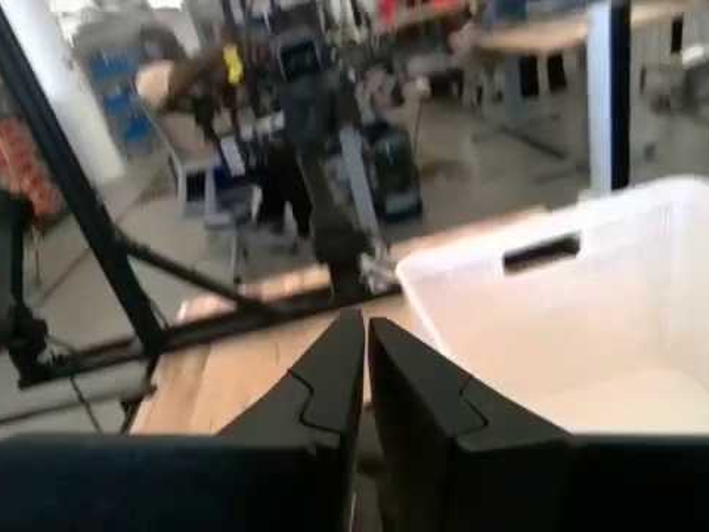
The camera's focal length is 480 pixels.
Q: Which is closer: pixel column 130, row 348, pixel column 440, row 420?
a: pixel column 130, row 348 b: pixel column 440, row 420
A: b
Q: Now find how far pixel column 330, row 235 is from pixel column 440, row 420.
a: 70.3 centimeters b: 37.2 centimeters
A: a
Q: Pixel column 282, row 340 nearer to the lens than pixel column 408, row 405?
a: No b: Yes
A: a
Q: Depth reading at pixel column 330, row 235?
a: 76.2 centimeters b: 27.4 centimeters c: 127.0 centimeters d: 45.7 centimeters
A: a
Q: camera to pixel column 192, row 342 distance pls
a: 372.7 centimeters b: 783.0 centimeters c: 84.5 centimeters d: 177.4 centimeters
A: c
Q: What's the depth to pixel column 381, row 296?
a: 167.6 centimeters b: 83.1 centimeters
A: b
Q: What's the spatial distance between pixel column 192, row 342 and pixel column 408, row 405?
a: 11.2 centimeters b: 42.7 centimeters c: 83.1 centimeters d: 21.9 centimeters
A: c
